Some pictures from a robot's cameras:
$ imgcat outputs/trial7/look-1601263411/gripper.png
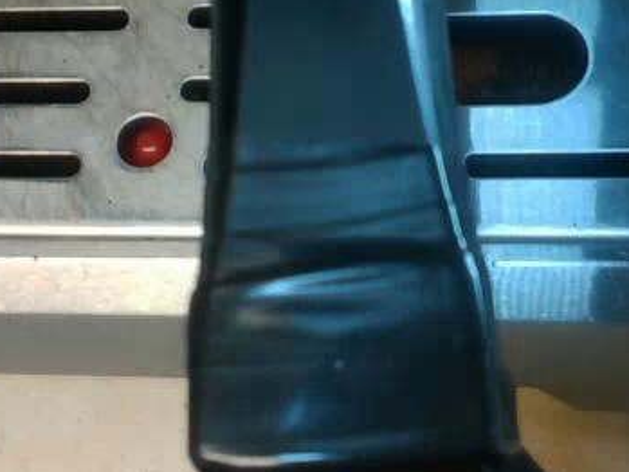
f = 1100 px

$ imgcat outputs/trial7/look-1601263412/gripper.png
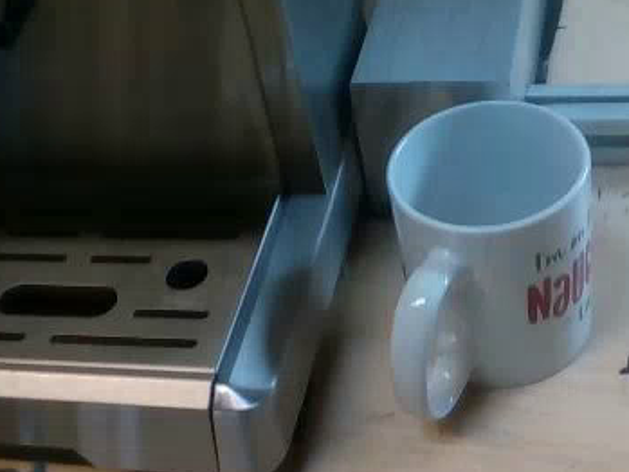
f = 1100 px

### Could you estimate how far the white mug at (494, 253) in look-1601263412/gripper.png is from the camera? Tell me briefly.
Maybe 0.421 m.

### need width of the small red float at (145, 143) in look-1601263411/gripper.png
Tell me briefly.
0.011 m wide.

